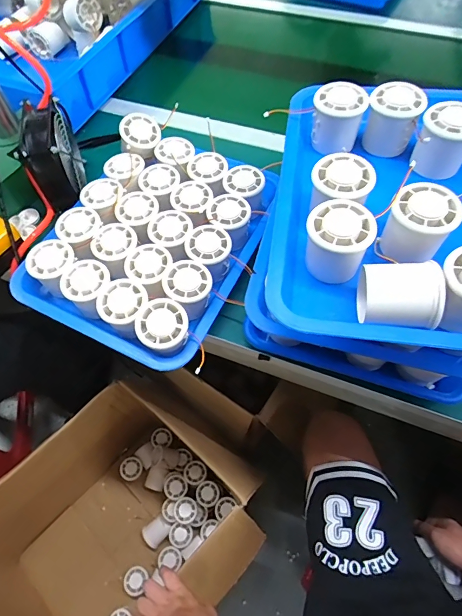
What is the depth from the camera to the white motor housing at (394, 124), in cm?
43.0
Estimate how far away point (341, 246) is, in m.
0.317
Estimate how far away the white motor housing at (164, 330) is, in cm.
43.2
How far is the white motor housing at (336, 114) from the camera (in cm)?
42.8
